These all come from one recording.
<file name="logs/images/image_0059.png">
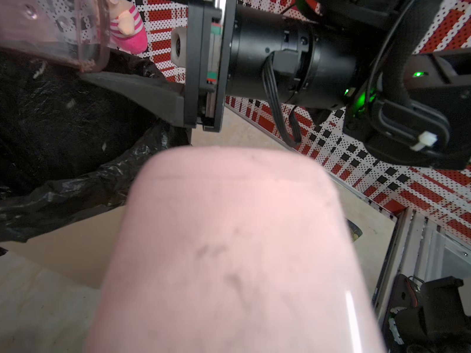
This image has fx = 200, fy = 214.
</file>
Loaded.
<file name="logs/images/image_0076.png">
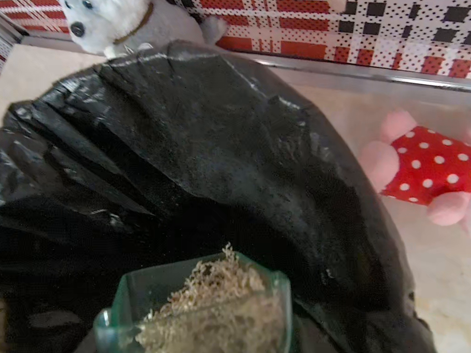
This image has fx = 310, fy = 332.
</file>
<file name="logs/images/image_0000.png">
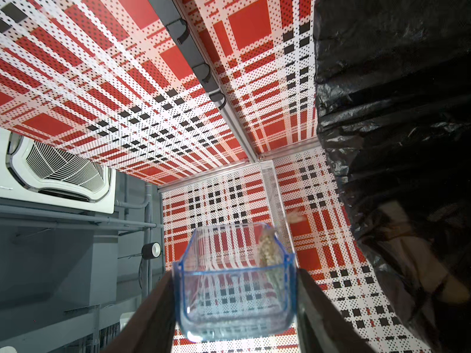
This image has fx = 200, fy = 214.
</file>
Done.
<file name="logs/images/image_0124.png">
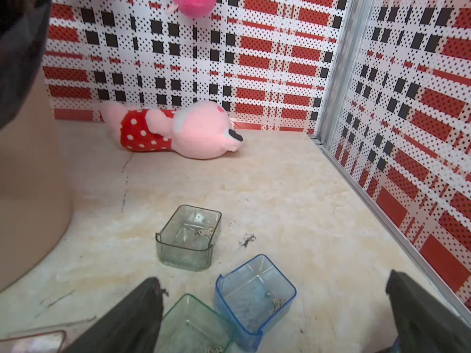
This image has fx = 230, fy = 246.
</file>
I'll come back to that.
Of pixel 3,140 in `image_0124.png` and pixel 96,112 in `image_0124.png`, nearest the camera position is pixel 3,140 in `image_0124.png`.
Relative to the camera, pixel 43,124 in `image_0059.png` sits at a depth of 26.0 centimeters.
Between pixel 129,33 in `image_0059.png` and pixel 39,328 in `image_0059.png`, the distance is 49.4 centimeters.
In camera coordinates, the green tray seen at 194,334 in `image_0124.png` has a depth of 20.8 centimeters.
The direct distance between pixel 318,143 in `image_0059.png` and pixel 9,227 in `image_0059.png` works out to 68.4 centimeters.
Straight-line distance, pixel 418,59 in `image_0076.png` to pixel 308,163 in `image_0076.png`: 37.5 centimeters.
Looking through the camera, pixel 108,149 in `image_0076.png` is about 20.0 centimeters away.
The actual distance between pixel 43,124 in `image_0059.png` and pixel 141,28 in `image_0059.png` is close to 26.8 centimeters.
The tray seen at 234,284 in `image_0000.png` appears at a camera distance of 7.7 centimeters.
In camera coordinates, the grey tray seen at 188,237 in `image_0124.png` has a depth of 28.7 centimeters.
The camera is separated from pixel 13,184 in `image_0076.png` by 17.3 centimeters.
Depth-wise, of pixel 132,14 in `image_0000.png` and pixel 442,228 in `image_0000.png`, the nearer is pixel 442,228 in `image_0000.png`.
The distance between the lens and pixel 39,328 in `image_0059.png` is 28.8 centimeters.
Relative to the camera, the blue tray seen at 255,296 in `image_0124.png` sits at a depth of 23.4 centimeters.
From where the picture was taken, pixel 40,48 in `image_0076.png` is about 61.3 centimeters away.
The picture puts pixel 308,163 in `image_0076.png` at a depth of 14.5 centimeters.
